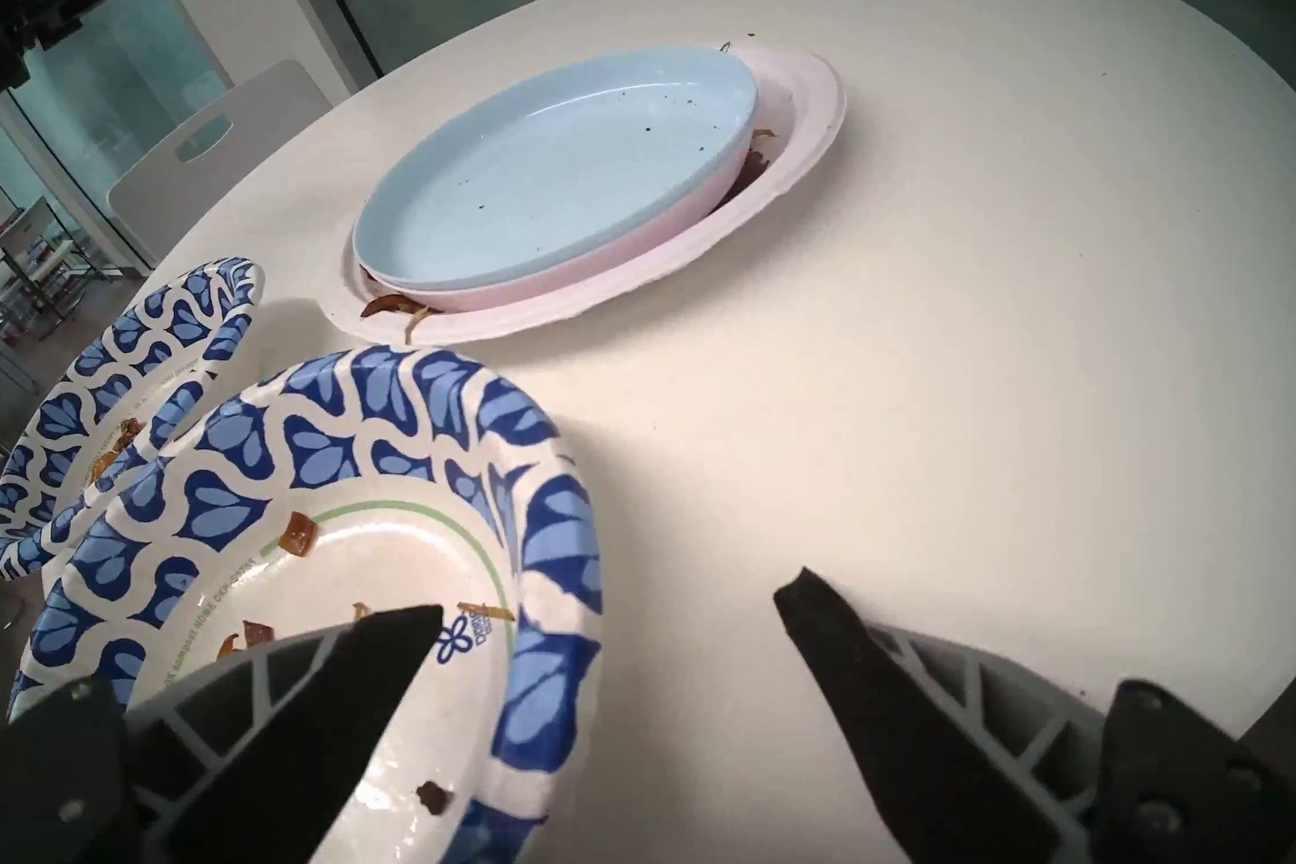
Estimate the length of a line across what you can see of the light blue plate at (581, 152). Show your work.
True size ≈ 18.3 cm
Edge pixels: (356, 256), (753, 77)
Size in the image = √((753 - 356)² + (256 - 77)²) = 435 px
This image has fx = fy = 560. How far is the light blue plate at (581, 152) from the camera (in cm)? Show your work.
Distance from the camera = focal length × true size / size in the image = 560 × 18.3 / 435 = 23.6 cm
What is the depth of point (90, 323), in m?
3.235
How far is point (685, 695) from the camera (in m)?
0.118
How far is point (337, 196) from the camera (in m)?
0.396
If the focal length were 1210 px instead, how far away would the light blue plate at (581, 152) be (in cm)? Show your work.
Distance from the camera = focal length × true size / size in the image = 1210 × 18.3 / 435 = 50.9 cm
